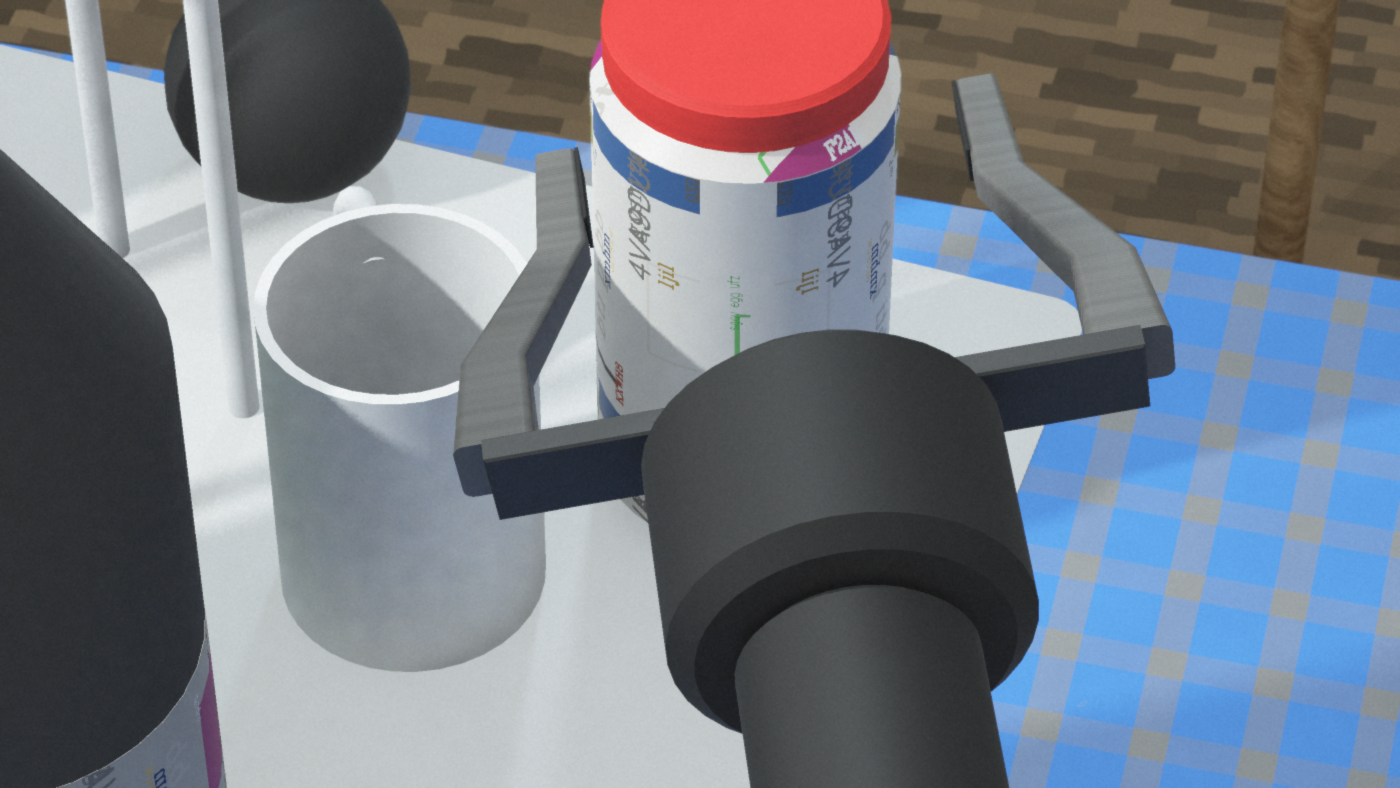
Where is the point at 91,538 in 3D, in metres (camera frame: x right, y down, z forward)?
(-0.115, 0.027, 0.834)

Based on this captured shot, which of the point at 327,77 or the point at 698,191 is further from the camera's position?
the point at 327,77

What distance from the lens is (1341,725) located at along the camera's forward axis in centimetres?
108.7

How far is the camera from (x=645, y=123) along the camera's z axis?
102.8cm

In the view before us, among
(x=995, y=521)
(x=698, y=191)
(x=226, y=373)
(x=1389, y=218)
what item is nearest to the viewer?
(x=995, y=521)

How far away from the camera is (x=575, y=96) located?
2.60 meters

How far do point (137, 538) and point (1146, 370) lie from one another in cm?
19.8

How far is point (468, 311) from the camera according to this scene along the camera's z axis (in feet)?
3.58

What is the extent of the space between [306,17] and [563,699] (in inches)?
8.03

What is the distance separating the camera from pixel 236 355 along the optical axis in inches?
44.86

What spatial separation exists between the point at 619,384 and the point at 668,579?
27.4 cm

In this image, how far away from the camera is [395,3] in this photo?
2.65 meters

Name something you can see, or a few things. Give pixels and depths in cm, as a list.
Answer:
- ball (300, 93): 116.6 cm

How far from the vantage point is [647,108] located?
40.33 inches

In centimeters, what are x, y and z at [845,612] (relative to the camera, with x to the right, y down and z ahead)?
(2.6, 4.0, 80.5)

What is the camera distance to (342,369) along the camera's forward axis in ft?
3.62

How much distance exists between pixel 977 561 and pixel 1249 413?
0.36 meters

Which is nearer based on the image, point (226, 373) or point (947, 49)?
point (226, 373)
